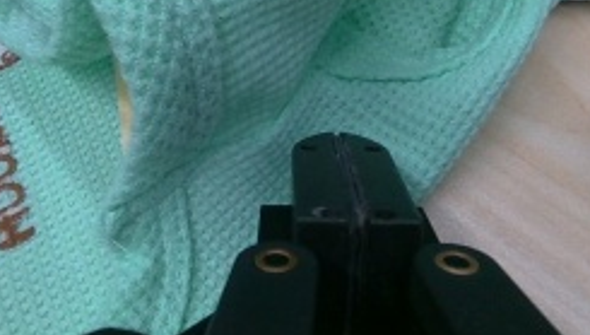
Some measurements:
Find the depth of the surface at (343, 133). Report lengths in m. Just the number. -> 0.095
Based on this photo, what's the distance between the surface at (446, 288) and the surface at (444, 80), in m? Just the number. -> 0.053
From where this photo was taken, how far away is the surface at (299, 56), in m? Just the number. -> 0.091
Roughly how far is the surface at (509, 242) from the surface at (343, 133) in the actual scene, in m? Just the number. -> 0.046
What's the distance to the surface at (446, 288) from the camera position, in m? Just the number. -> 0.064
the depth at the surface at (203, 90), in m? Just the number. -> 0.080
